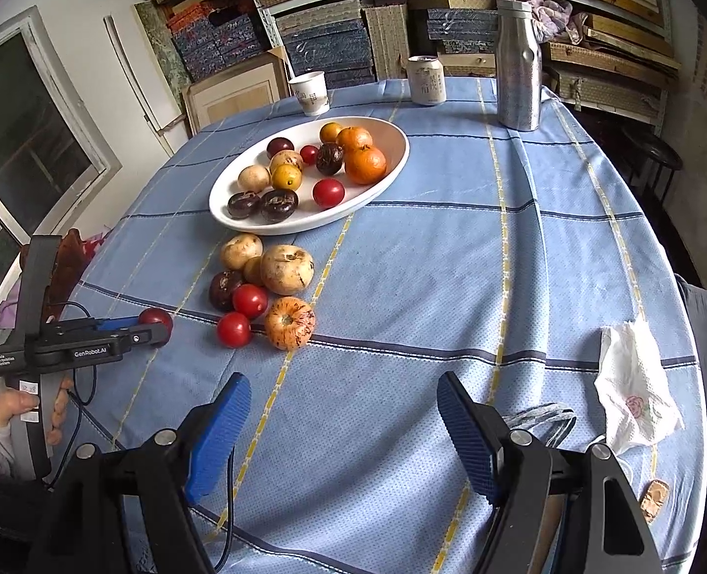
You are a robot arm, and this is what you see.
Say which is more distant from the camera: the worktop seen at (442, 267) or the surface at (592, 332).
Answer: worktop seen at (442, 267)
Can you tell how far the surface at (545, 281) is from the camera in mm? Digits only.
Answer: 207
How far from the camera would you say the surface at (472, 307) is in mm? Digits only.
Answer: 222
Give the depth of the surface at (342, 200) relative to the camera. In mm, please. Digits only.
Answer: 309
